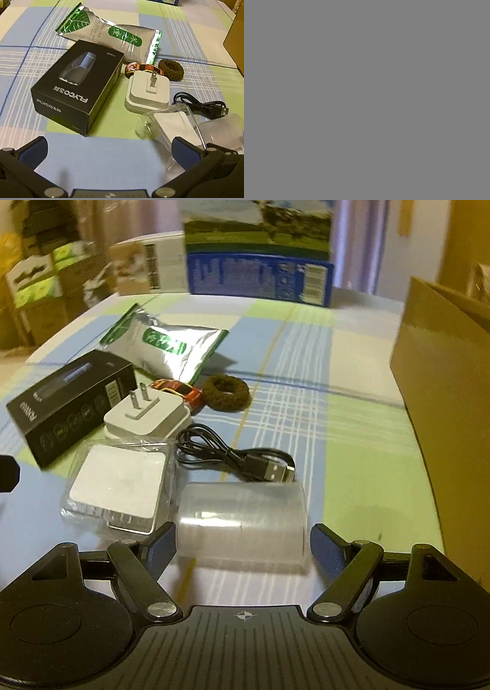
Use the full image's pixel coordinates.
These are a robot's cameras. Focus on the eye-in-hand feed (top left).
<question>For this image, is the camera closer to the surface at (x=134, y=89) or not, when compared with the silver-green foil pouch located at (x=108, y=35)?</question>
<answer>Yes</answer>
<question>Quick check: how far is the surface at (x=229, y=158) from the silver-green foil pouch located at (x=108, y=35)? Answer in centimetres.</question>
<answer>Somewhere around 28 centimetres.</answer>
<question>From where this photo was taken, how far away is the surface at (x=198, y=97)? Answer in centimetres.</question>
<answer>About 30 centimetres.</answer>
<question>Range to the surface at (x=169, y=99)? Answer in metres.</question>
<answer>About 0.25 metres.</answer>
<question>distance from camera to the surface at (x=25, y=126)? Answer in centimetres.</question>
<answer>Looks like 22 centimetres.</answer>
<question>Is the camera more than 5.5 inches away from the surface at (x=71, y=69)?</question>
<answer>Yes</answer>
